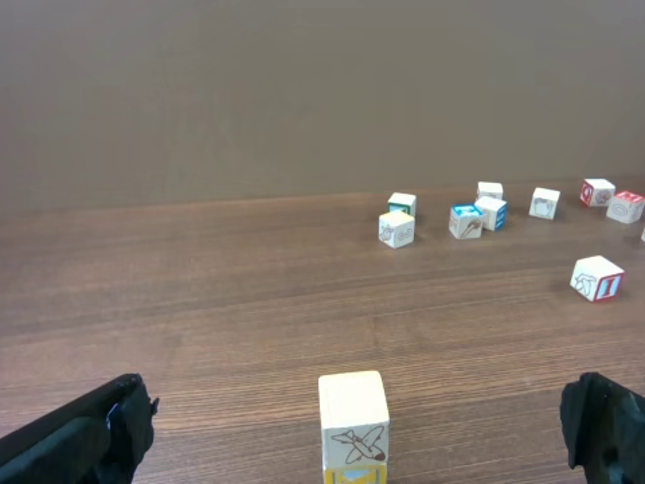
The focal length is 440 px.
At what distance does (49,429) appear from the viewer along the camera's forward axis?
0.072 m

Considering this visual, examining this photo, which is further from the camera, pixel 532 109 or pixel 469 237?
pixel 532 109

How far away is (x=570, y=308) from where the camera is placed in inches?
14.91

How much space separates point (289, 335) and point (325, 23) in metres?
0.378

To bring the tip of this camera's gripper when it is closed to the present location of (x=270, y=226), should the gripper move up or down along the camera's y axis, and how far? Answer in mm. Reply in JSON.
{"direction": "up", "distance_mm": 53}

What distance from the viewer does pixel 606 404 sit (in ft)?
0.256

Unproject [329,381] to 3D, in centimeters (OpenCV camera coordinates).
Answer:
(0.4, 6.5, 20.5)

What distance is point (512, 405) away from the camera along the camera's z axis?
29.2 cm

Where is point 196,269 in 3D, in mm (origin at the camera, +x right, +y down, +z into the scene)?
(-131, 29, 476)

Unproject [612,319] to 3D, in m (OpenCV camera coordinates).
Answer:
(0.257, 0.069, 0.362)

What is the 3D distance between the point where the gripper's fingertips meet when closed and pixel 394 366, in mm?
252

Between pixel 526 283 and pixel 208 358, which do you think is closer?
pixel 208 358

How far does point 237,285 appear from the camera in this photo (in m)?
0.443

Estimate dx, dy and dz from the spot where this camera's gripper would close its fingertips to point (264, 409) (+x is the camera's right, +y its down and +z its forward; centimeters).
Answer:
(-4.8, 8.2, 21.3)

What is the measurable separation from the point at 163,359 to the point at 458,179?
47.5cm

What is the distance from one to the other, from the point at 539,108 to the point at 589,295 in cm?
32.2

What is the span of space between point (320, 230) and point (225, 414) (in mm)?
277

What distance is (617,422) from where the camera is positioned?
0.074 meters

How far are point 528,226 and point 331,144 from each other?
0.282 m

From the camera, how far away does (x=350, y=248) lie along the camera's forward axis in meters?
0.499

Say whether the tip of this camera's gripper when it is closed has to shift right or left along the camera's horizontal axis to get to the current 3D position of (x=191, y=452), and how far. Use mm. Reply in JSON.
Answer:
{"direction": "left", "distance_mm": 90}

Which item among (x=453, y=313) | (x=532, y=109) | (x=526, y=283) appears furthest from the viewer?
(x=532, y=109)

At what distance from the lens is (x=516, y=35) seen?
544mm

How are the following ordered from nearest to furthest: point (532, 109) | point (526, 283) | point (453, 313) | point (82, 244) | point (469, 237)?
point (453, 313) → point (526, 283) → point (469, 237) → point (82, 244) → point (532, 109)

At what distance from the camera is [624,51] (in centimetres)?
56.0

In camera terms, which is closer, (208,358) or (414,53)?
(208,358)

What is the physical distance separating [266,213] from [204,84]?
0.578 ft
